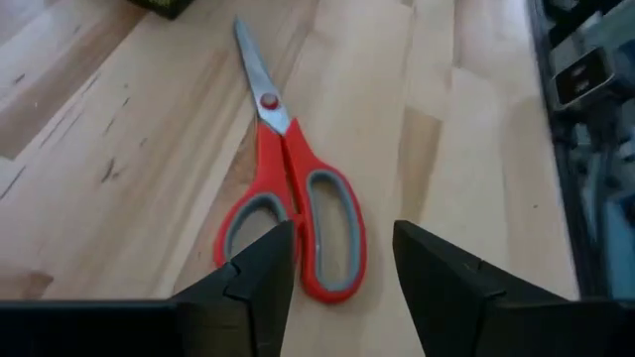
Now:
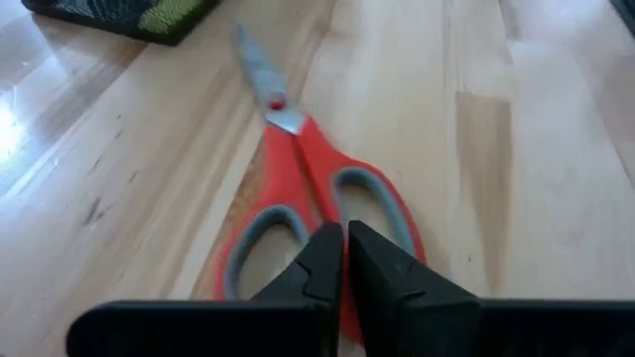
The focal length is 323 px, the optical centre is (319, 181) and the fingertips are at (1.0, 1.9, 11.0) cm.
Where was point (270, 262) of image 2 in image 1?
[255, 233]
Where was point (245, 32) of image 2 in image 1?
[242, 25]
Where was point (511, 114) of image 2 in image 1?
[440, 133]
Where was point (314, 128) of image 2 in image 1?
[297, 130]
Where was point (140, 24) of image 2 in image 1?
out of view
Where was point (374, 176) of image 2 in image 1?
[339, 179]
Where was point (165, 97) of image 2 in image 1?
[166, 71]
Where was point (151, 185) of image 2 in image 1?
[158, 152]
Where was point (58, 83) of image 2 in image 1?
[60, 40]
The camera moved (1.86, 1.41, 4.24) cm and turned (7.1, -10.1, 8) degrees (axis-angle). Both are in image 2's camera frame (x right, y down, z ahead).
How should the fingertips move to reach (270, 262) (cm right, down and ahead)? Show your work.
In image 1: (255, 233)
Lens distortion: small
With the camera's turn undone = (255, 233) rotated by (-7.1, 10.1, -8) degrees = (322, 278)
Shift in x = 322 − 270 = 52 px
Pixels from centre = 322 − 319 = 3 px
Depth = (focal length × move right − pixels from centre × move ahead) / shift = (323 × 1.86 − 3 × 4.24) / 52 = (600.78 − 12.72) / 52 = 588.06 / 52 = 11.3 cm
Right of the camera = (x − centre x) × depth / focal length = (270 − 319) × 11.3 / 323 = -1.7 cm
Down from the camera = (y − centre y) × depth / focal length = (262 − 181) × 11.3 / 323 = 2.8 cm
From the fingertips = (right, down, depth) − fingertips = (-1.7, 2.8, 11.3) − (1.0, 1.9, 11.0) = (-2.7, 0.9, 0.3) cm
Between the fingers? maybe
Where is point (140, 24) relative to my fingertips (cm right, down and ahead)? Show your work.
In image 1: out of view, so can't triangulate
Estimated depth ≈ 19.1 cm
Right of the camera ≈ -10.8 cm
Down from the camera ≈ -9.4 cm
From the fingertips = (right, down, depth) − fingertips = (-10.8, -9.4, 19.1) − (1.0, 1.9, 11.0) = (-11.8, -11.3, 8.1) cm
Between the fingers? no
